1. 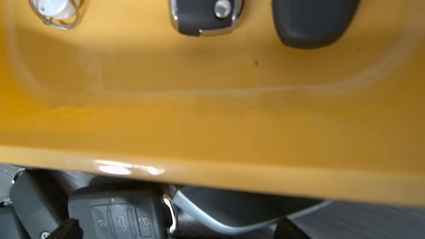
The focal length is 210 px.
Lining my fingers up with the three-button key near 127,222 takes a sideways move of 3.2 cm left.
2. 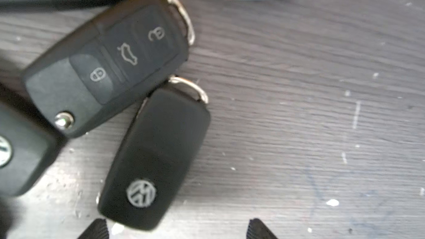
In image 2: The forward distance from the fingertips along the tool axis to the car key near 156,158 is 0.8 cm.
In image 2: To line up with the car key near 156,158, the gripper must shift left.
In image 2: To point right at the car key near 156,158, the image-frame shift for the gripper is up.
